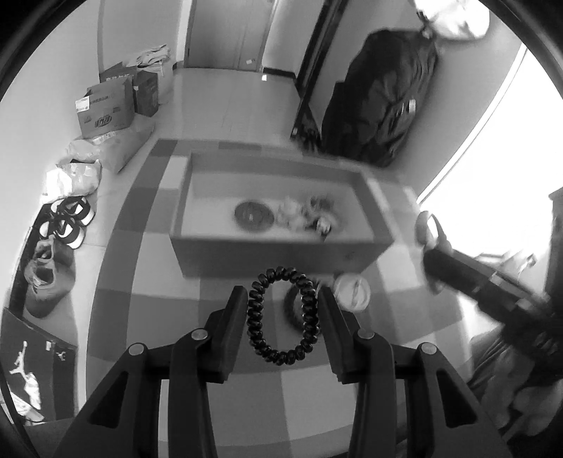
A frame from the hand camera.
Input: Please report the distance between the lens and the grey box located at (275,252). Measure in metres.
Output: 0.156 metres
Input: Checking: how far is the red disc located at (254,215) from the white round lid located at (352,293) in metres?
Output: 0.127 metres
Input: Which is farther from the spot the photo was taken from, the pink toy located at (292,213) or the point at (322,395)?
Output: the pink toy located at (292,213)
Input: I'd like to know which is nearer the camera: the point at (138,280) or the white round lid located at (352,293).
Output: the point at (138,280)
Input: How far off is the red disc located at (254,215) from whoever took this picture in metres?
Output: 0.223 metres
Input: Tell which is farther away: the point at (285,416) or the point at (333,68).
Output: the point at (333,68)
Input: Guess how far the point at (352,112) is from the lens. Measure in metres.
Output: 0.451 metres
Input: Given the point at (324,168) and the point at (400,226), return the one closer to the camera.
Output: the point at (324,168)
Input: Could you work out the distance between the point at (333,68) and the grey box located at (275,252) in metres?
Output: 1.210 metres
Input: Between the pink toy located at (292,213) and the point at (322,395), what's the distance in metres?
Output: 0.175 metres
